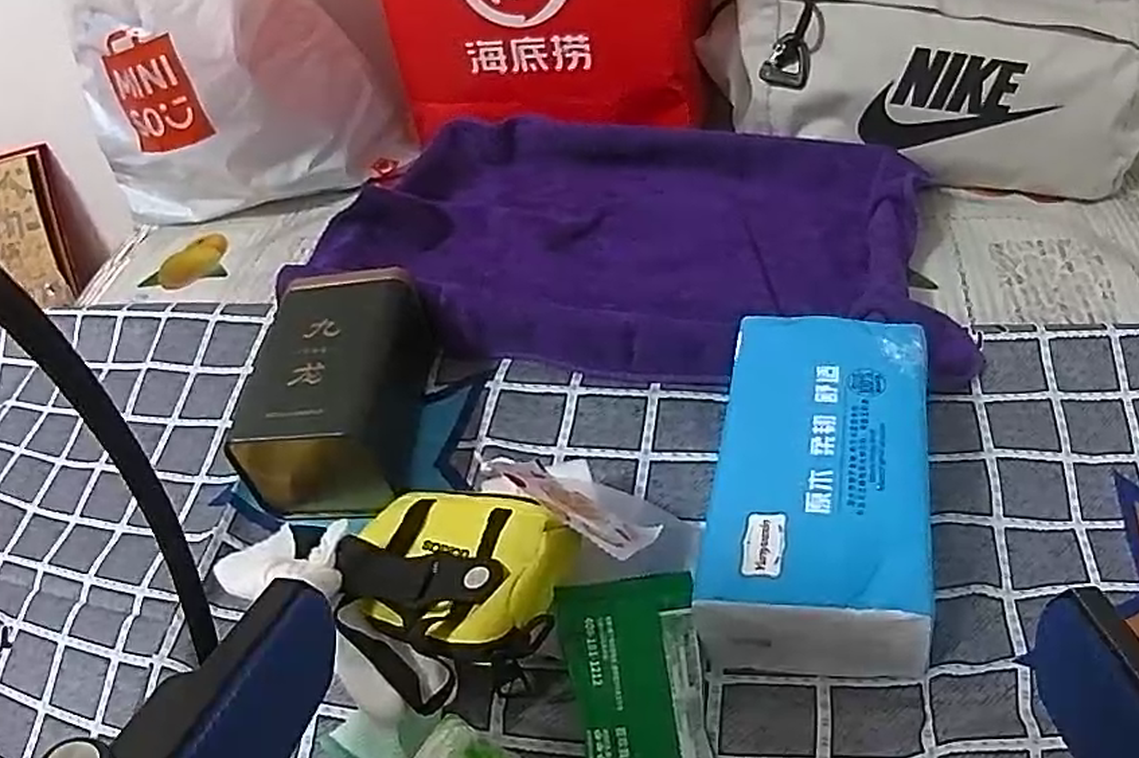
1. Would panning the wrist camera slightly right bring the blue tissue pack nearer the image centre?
yes
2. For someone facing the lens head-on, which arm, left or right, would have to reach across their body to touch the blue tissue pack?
right
